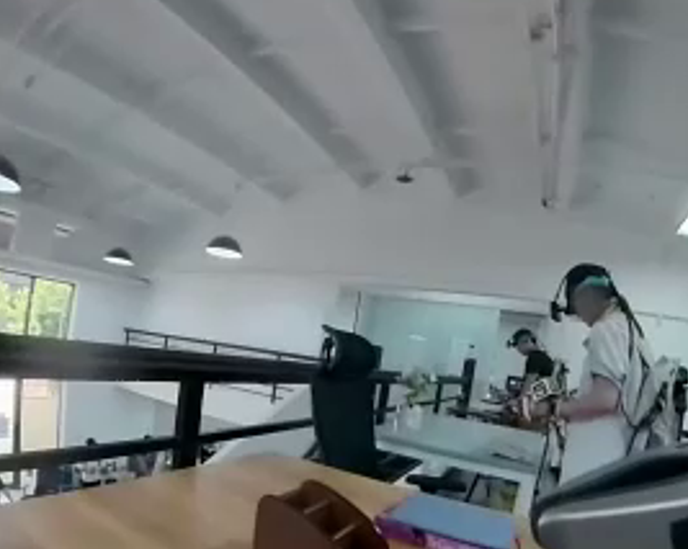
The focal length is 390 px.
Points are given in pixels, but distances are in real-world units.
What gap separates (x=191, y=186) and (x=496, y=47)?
514.7 centimetres

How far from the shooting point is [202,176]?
622.3 cm

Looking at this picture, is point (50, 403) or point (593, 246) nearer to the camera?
point (593, 246)

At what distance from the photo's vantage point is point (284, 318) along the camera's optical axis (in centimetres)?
622.3

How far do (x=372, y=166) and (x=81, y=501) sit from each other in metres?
5.433

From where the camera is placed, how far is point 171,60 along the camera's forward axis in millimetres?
3874

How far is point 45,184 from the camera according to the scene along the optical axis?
223.15 inches

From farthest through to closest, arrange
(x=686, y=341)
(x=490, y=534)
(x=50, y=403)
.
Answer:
(x=50, y=403) > (x=686, y=341) > (x=490, y=534)

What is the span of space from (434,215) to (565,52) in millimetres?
3187

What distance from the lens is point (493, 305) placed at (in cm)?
517.8

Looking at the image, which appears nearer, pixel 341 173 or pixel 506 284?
pixel 506 284

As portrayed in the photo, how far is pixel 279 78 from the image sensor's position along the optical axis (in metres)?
4.141

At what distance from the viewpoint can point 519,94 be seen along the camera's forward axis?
3.399 m

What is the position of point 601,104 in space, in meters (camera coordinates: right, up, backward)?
(2.208, 1.607, -3.034)

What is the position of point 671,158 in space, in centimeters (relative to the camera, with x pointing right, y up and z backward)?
(321.5, 133.9, -323.2)

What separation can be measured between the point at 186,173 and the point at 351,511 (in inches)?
257.22

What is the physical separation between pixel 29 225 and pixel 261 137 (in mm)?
4100

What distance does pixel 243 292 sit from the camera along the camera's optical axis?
6668 mm

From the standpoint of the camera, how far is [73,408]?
6411mm

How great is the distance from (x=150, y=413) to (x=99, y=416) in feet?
3.611

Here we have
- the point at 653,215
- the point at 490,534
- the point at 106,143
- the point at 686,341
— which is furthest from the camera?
the point at 106,143

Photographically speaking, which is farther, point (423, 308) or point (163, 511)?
point (423, 308)

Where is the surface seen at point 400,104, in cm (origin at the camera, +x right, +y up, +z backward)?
(54.5, 172.5, -388.8)
